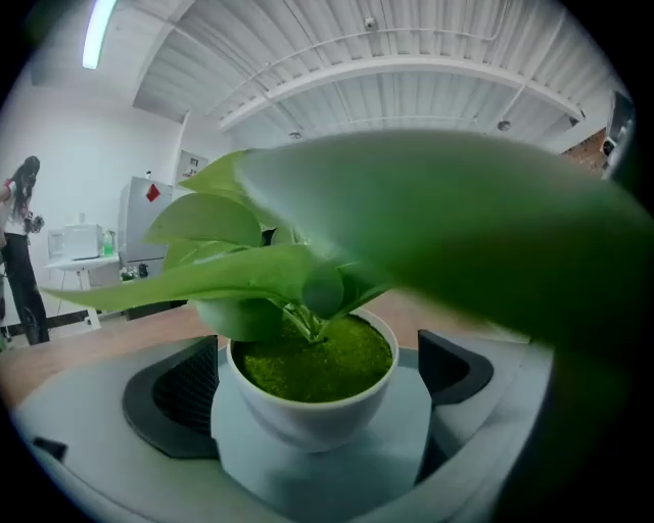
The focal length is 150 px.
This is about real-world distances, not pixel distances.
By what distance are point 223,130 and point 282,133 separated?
108.2 cm

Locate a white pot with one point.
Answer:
(312, 409)

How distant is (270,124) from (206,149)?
115.8cm

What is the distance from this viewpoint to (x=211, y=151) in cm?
181.4

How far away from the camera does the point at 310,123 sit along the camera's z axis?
7.113ft

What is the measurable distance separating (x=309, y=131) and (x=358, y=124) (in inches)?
35.77

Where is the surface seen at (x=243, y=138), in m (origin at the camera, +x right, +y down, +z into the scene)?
(-1.629, -2.375, 2.407)

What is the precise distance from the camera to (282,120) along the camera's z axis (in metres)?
2.043

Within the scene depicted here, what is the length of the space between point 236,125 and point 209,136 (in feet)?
1.772

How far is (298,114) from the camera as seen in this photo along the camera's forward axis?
195.0cm

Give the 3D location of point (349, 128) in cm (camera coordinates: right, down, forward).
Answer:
(44.0, -232.9, 228.1)

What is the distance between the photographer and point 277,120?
6.651ft

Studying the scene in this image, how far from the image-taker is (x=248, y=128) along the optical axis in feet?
6.980

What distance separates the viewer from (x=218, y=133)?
1.840m

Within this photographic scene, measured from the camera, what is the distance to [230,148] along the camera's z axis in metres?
2.138
